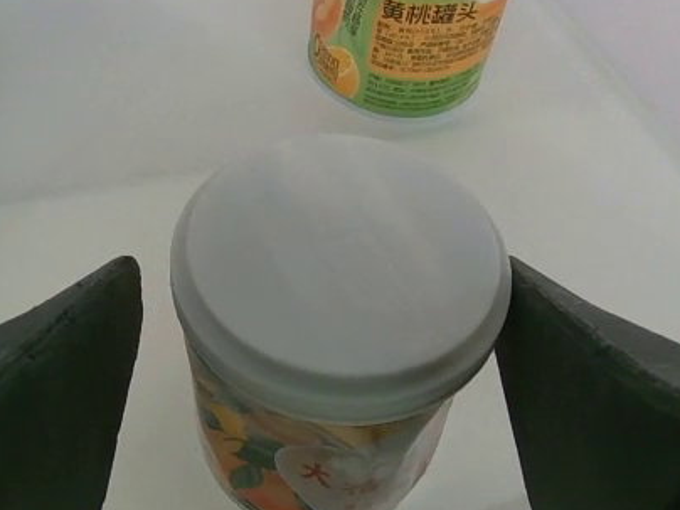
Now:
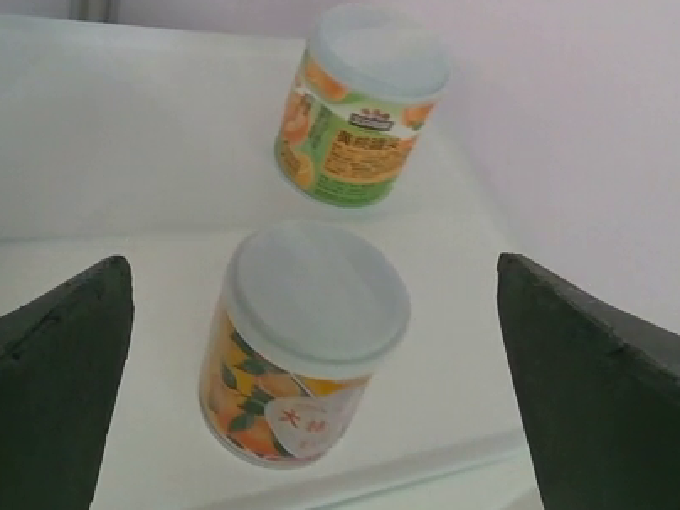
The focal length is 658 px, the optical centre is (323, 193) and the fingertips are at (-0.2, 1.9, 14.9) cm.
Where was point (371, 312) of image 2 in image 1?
[437, 284]
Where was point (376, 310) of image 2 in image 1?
[445, 278]
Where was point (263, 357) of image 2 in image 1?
[239, 392]
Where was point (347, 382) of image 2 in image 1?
[397, 422]
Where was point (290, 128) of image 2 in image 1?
[320, 15]
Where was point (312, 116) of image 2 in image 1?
out of view
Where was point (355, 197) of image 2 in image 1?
[424, 101]
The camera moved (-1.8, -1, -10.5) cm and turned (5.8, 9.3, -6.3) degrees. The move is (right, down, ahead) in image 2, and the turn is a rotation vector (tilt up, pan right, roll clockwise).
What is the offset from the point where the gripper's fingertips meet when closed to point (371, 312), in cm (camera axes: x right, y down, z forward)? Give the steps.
In image 1: (437, 284)
Lens distortion: small
Without the rotation = (437, 284) rotated by (-5.8, -9.3, 6.3) degrees = (316, 358)
Shift in x = 316 - 371 = -55 px
Pixels from centre = 316 - 323 = -7 px
Depth = (focal length · move right - pixels from centre · move ahead) / shift = (658 · (-1.8) - (-7) · (-10.5)) / (-55) = (-1184.4 - 73.5) / (-55) = -1257.9 / (-55) = 22.9 cm
Right of the camera = (x - centre x) · depth / focal length = (371 - 323) · 22.9 / 658 = 1.7 cm
Down from the camera = (y - centre y) · depth / focal length = (312 - 193) · 22.9 / 658 = 4.1 cm
From the fingertips = (right, down, depth) - fingertips = (1.7, 4.1, 22.9) - (-0.2, 1.9, 14.9) = (1.9, 2.2, 8.0) cm
Between the fingers? no
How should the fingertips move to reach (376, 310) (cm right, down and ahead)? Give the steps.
In image 1: (445, 278)
Lens distortion: small
Without the rotation = (445, 278) rotated by (-5.8, -9.3, 6.3) degrees = (325, 352)
Shift in x = 325 - 376 = -51 px
Pixels from centre = 325 - 323 = 2 px
Depth = (focal length · move right - pixels from centre · move ahead) / shift = (658 · (-1.8) - 2 · (-10.5)) / (-51) = (-1184.4 - (-21)) / (-51) = -1163.4 / (-51) = 22.8 cm
Right of the camera = (x - centre x) · depth / focal length = (376 - 323) · 22.8 / 658 = 1.8 cm
Down from the camera = (y - centre y) · depth / focal length = (310 - 193) · 22.8 / 658 = 4.1 cm
From the fingertips = (right, down, depth) - fingertips = (1.8, 4.1, 22.8) - (-0.2, 1.9, 14.9) = (2.0, 2.2, 7.9) cm
Between the fingers? no
